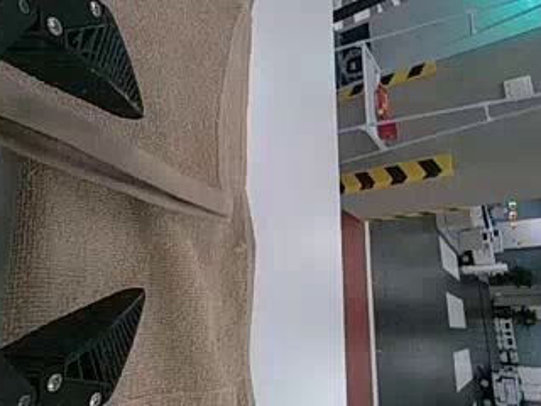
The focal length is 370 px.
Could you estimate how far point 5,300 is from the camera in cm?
15.1

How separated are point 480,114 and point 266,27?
1.883 m

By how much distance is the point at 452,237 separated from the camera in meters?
7.023

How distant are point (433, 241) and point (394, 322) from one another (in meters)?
2.718

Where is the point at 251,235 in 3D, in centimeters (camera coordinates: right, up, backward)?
(-1.5, -2.5, -28.5)

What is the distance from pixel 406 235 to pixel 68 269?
445.3cm

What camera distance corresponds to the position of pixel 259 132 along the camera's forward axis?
344 mm

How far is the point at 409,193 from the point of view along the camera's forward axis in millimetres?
2275

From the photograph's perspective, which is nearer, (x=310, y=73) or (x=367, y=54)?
(x=310, y=73)

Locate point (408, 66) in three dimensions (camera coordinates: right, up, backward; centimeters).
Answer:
(84.8, 83.8, -221.1)

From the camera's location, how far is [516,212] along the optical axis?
1063.4 cm

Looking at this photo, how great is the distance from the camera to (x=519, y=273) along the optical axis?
1150.2 cm

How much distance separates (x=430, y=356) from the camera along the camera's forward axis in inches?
169.58

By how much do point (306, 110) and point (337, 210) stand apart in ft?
0.437

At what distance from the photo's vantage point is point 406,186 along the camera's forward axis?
2.148 m

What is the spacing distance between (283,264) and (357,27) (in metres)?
2.596

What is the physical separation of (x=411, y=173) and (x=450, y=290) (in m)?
5.050

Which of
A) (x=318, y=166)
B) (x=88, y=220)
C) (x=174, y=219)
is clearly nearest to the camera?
(x=88, y=220)

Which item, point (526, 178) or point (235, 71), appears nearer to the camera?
point (235, 71)

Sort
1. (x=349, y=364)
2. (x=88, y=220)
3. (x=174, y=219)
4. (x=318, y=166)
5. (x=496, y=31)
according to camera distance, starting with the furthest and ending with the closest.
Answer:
(x=349, y=364) > (x=496, y=31) > (x=318, y=166) > (x=174, y=219) > (x=88, y=220)

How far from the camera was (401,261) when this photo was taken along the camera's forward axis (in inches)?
153.87

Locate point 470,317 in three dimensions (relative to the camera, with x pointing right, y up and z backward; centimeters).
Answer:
(437.0, -249.0, -778.5)

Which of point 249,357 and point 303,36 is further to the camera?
point 303,36
